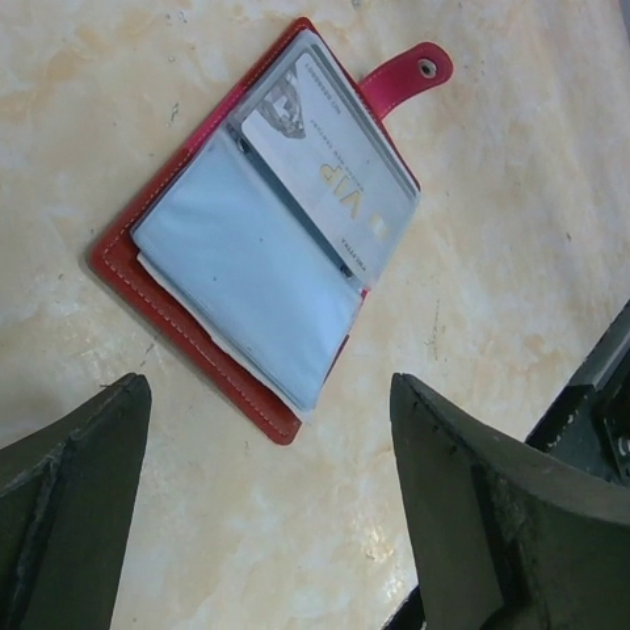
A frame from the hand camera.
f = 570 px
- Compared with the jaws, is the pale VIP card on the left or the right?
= right
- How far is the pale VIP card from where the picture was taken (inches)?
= 9.0
